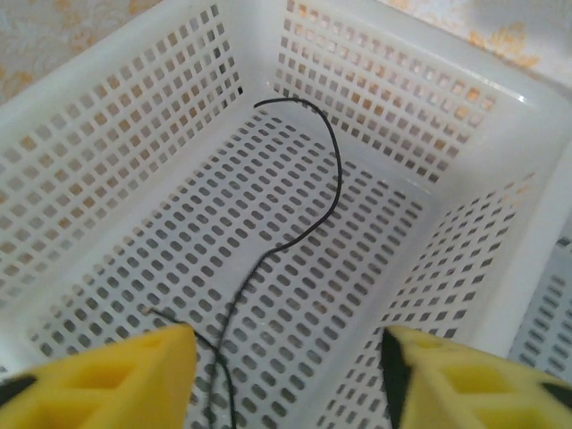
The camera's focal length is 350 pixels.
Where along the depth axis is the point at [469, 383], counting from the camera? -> 2.8in
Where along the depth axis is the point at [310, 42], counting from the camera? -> 10.6in
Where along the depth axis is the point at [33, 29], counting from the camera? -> 8.2in
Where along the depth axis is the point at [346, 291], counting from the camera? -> 9.8in
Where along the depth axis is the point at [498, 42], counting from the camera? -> 8.3in
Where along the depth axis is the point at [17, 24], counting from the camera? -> 7.9in
